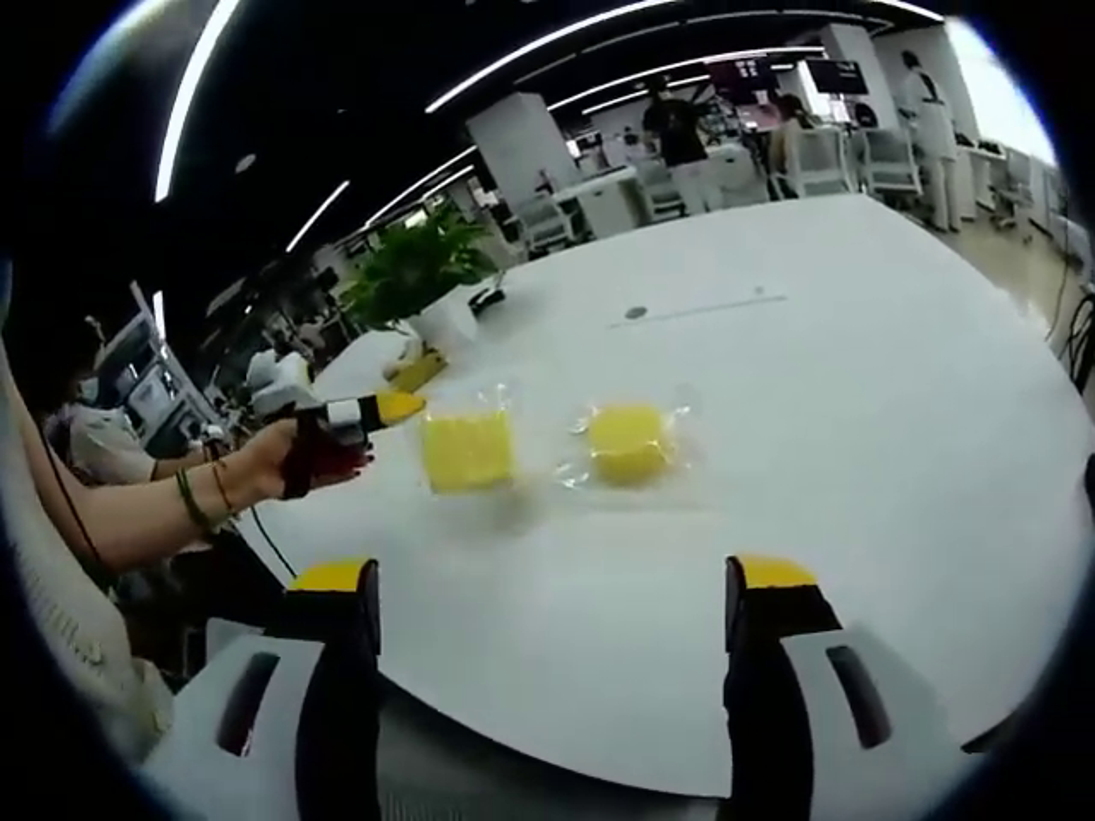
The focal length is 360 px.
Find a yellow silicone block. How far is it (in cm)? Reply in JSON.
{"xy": [466, 448], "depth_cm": 34.1}
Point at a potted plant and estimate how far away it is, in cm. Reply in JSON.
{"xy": [404, 281], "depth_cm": 68.1}
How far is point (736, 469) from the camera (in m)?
0.289
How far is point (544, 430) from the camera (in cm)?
45.5
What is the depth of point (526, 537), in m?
0.337
